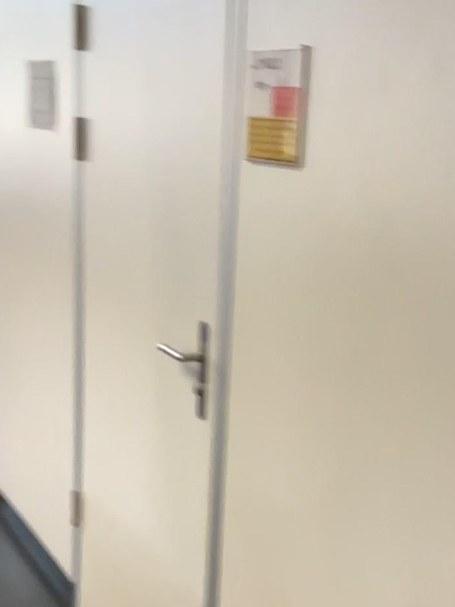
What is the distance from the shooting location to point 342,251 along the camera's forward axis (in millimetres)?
1883

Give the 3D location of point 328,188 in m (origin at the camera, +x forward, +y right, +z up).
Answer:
(1.92, 0.18, 0.21)

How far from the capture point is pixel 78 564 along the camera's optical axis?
3.36 m

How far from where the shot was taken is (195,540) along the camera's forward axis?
2469 millimetres

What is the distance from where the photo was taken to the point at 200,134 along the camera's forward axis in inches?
98.1

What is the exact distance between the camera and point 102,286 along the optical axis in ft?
9.99

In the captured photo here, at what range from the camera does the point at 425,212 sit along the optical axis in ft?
5.41

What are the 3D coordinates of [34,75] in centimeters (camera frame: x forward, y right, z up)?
(378, -68, 80)

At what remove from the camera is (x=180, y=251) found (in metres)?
2.50

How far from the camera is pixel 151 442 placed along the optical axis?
2.69 metres

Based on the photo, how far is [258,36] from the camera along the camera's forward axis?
212cm

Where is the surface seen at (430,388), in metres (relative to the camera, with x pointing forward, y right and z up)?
(1.64, 0.32, -0.13)
